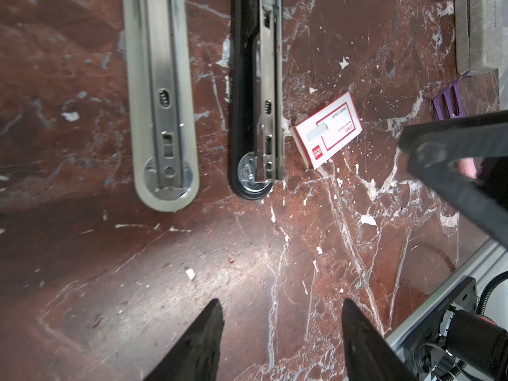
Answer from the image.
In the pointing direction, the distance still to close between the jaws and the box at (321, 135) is 13cm.
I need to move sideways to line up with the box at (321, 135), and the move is 4cm to the right.
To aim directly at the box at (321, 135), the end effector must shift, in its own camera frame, up.
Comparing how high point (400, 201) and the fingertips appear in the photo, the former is higher.
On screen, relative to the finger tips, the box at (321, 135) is higher.
